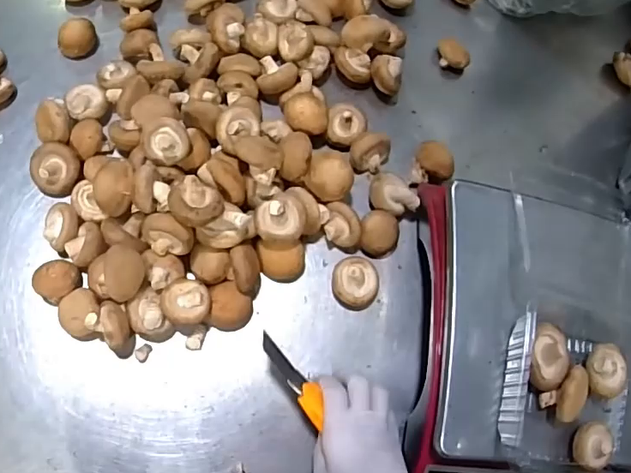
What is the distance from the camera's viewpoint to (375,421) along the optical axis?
399mm

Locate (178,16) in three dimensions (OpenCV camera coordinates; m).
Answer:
(-0.139, -0.261, 0.567)

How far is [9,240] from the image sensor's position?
461mm

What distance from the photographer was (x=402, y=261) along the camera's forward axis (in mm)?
518

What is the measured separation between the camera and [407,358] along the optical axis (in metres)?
0.491

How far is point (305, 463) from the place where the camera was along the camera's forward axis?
0.449 meters

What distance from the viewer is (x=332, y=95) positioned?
1.862 feet

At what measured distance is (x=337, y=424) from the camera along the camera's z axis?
385mm

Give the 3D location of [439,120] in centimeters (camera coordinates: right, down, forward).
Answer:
(14.4, -12.8, 57.1)

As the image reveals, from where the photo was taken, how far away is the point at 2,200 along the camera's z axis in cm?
47.1

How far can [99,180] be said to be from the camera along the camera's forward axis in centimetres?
43.8

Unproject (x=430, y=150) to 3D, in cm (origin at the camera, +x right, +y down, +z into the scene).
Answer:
(12.1, -8.8, 52.6)
